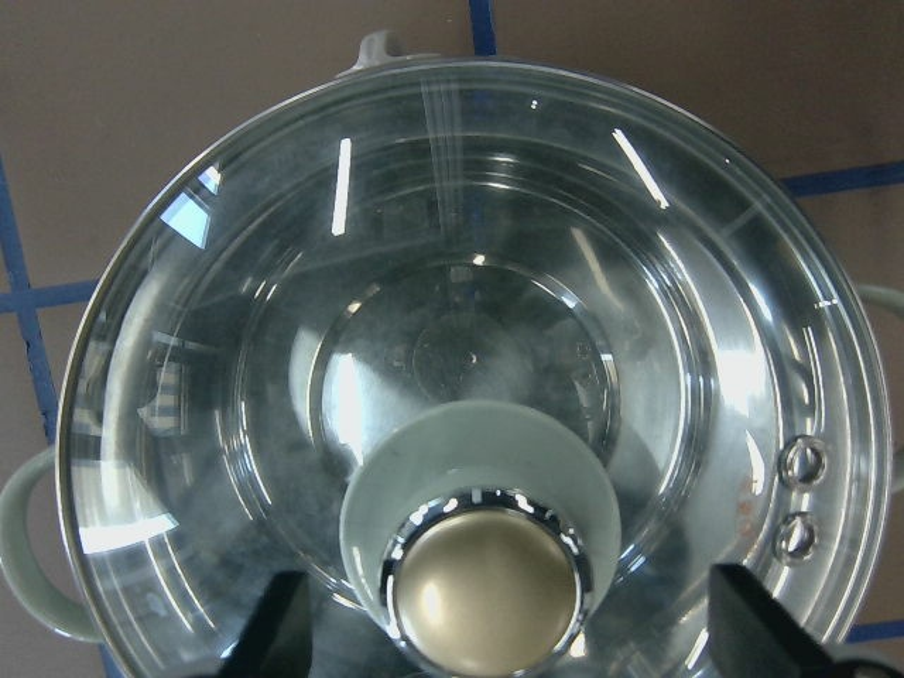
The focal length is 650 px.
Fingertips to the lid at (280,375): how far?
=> 14.4 centimeters.
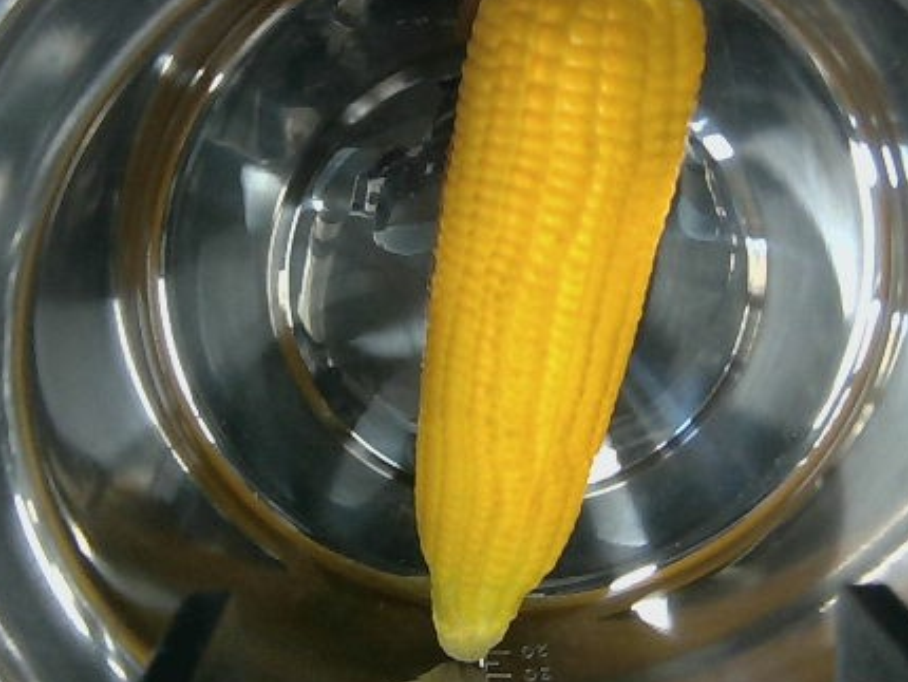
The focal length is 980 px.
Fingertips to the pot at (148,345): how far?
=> 12.0 centimeters.
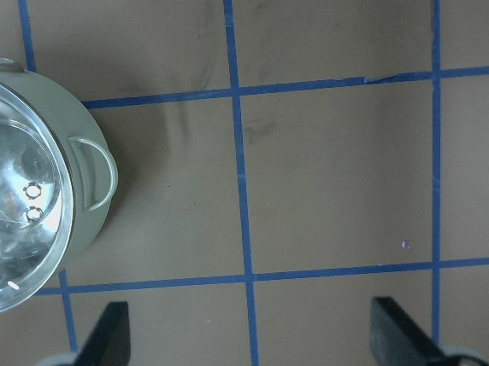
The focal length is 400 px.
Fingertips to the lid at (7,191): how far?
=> 37.7 centimeters.
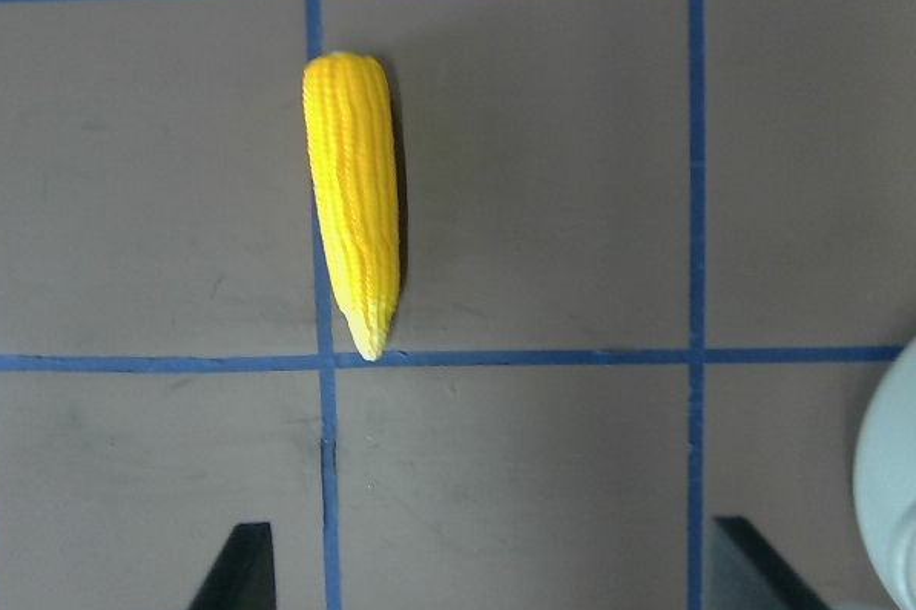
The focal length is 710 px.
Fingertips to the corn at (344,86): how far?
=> 31.1 centimeters.
